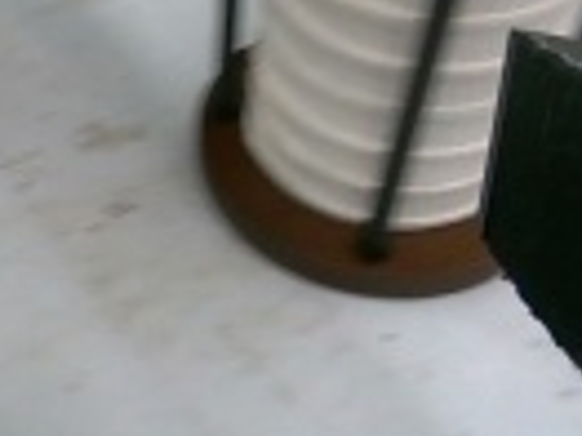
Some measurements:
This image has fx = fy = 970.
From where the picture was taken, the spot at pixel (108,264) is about 26.9 cm away.
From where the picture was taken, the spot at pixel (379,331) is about 26.7 cm away.
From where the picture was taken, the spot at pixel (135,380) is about 24.7 cm away.
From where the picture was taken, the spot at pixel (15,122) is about 30.0 cm away.
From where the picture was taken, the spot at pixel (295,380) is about 25.4 cm away.
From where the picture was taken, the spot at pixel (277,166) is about 27.9 cm away.
